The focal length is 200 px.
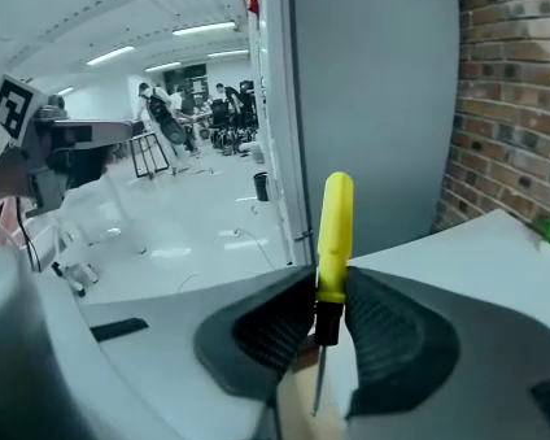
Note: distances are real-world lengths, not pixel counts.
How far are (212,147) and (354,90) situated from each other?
3952 millimetres

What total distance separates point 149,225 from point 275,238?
147.4cm

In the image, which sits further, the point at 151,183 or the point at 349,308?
the point at 151,183

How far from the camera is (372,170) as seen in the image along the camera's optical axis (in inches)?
17.61

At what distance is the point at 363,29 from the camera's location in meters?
0.26

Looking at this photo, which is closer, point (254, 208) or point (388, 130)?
point (388, 130)

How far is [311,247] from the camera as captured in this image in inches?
22.28

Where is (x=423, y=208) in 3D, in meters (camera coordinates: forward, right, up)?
(0.545, 0.496, 0.020)

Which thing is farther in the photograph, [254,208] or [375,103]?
[254,208]

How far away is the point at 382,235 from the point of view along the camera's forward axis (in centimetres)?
58.3

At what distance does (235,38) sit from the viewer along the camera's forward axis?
280.7 centimetres

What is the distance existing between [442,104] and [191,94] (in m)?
4.30

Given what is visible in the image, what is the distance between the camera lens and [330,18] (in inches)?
9.80

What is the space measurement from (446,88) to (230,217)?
1.92 metres

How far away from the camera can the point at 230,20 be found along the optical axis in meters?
2.50

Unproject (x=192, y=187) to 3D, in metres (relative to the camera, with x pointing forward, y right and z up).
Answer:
(2.710, -1.138, 0.407)

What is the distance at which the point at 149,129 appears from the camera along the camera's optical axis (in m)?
2.97

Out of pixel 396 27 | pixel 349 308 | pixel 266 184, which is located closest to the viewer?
pixel 349 308

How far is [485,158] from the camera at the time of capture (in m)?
0.34

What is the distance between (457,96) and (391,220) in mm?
479

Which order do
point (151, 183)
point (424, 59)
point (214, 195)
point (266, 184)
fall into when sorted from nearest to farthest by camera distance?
point (424, 59) < point (266, 184) < point (214, 195) < point (151, 183)

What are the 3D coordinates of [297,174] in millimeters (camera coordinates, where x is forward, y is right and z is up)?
(436, 49, 102)

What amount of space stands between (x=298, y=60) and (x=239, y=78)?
385.2cm
